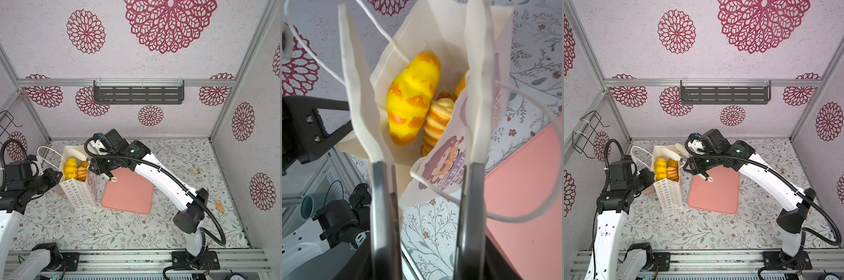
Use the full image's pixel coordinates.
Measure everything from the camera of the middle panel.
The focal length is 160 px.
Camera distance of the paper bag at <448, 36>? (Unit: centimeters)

Approximately 21.0 centimeters.

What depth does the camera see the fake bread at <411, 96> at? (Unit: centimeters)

Approximately 20.8 centimeters.

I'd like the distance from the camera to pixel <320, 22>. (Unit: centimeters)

Approximately 39.4 centimeters.

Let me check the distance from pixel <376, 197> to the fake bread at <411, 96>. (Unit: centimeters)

Approximately 16.0 centimeters.

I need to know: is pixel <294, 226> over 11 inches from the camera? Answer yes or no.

Yes.

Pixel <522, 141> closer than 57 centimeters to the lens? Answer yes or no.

Yes.

